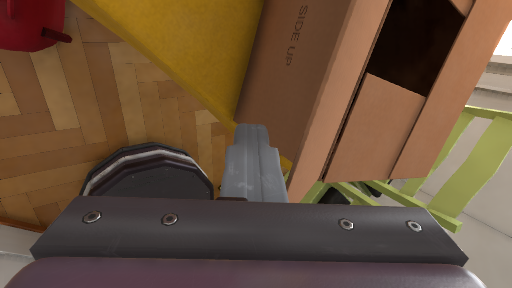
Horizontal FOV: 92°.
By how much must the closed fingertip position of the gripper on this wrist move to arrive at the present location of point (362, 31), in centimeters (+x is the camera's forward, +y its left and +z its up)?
(-0.3, -7.3, 6.9)

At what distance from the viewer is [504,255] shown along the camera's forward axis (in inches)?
45.19

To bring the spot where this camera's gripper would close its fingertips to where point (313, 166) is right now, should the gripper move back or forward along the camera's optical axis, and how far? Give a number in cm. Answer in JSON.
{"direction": "forward", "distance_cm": 3.8}

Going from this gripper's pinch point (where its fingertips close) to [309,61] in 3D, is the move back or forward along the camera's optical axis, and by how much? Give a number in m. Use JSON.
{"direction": "forward", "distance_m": 0.137}

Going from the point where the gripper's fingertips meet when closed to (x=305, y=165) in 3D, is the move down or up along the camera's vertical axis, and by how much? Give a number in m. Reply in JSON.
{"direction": "down", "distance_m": 0.019}

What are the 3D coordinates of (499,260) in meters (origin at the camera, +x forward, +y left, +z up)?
(1.149, -1.133, -0.542)

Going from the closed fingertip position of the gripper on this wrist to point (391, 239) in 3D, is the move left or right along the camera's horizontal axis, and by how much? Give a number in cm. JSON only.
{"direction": "right", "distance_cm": 4.1}

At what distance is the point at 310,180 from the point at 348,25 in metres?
0.134

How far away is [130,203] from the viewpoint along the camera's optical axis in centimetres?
7.3

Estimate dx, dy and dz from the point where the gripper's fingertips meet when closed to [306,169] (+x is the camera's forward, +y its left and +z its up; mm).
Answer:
(11, -39, -22)

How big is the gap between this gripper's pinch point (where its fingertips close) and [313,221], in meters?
0.098

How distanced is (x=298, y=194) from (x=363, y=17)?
124 millimetres

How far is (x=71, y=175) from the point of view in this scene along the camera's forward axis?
1.005 m

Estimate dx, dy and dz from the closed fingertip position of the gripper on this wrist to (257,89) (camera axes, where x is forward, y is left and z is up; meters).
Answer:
(0.222, -0.006, 0.081)

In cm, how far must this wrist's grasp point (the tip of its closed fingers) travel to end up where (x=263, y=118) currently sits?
20.9

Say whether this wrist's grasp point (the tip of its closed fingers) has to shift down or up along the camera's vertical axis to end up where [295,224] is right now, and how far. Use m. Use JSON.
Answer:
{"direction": "down", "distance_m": 0.027}

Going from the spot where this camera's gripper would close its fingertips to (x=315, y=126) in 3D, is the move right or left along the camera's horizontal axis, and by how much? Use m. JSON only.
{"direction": "right", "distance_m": 0.038}

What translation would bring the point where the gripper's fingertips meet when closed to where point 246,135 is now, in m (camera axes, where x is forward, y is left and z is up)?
(-0.021, 0.002, 0.000)

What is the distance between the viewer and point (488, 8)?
31.1cm

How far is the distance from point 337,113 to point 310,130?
3.30 inches
